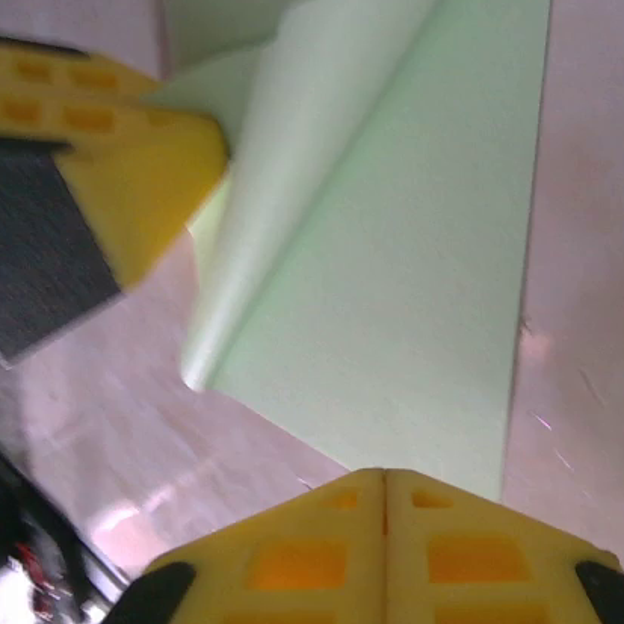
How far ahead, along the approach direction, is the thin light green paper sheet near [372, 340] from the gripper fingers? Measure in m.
0.040 m
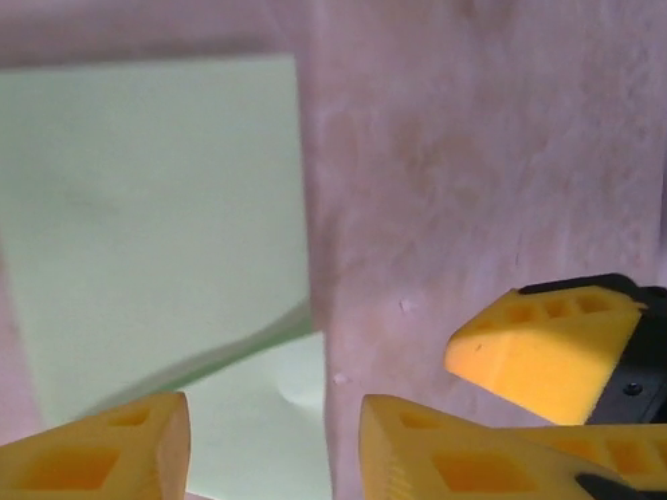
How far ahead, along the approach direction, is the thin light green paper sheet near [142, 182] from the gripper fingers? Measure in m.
0.077 m
